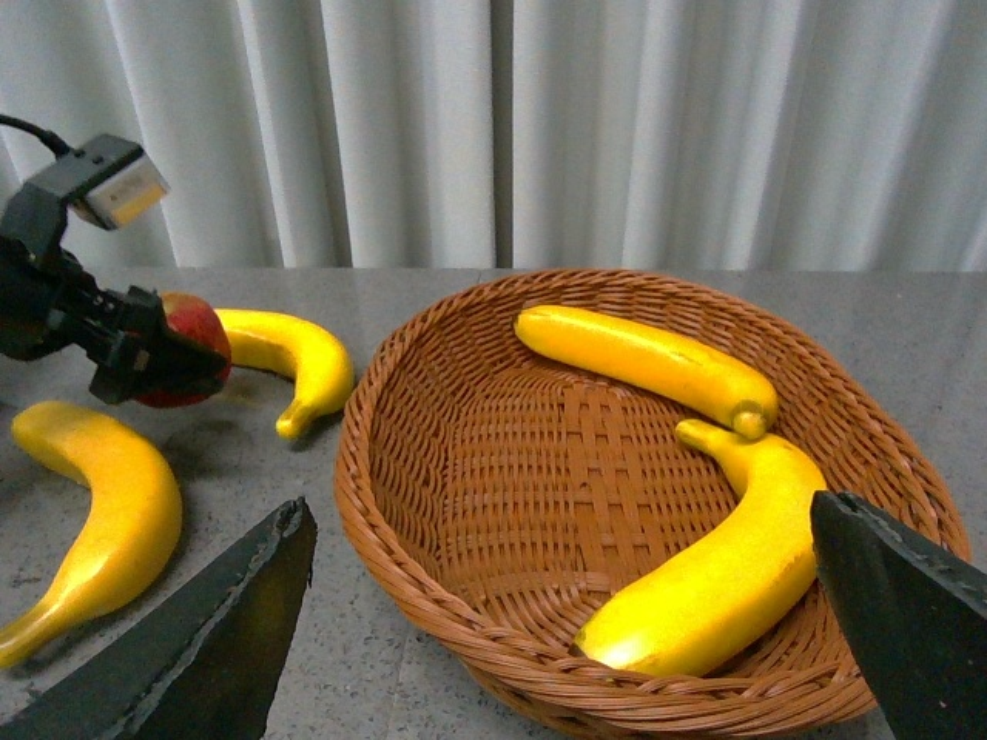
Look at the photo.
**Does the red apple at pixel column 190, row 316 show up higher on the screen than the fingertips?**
Yes.

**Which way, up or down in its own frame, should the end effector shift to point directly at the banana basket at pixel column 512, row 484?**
It's down.

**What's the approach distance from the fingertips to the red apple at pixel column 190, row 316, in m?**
0.256 meters or so.

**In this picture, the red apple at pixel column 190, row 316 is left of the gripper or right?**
Left!

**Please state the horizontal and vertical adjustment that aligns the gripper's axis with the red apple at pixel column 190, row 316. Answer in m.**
Shift 0.189 meters to the left and 0.081 meters down.

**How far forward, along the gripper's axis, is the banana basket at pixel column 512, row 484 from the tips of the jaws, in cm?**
Something like 18.1 centimeters.

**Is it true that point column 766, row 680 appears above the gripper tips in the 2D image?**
No.

